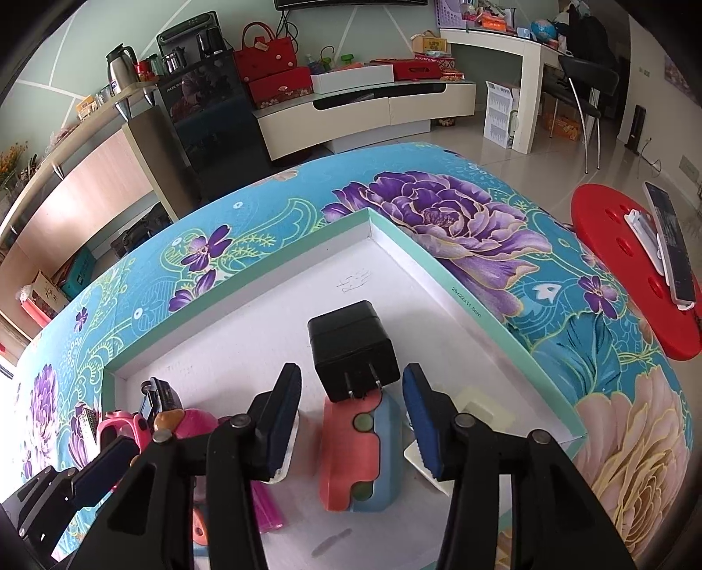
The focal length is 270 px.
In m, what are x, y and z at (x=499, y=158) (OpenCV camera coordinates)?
(0.816, -0.781, 1.141)

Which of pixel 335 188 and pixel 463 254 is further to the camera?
pixel 335 188

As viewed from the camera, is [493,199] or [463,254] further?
[493,199]

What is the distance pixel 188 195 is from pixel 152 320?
110.6 centimetres

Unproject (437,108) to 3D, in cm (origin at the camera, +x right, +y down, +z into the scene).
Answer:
(50.3, -111.1, 119.3)

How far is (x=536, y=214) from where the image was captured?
0.737ft

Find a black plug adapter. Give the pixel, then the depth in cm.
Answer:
[351, 346], 11.9 cm

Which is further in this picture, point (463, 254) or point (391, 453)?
point (463, 254)

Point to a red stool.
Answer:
[623, 245]

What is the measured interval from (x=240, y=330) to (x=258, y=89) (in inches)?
51.57

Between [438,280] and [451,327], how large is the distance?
33 mm

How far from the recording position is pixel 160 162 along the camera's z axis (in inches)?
29.32

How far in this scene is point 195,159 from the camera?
0.900 meters

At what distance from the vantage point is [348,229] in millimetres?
221

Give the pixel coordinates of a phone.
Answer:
(671,245)

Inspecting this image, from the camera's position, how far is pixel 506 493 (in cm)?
10.6

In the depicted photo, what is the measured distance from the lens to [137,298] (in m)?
0.243

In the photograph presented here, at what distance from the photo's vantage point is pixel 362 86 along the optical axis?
1.011 m

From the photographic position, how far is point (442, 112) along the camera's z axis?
122.3cm

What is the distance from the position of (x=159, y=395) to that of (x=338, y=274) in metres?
0.163
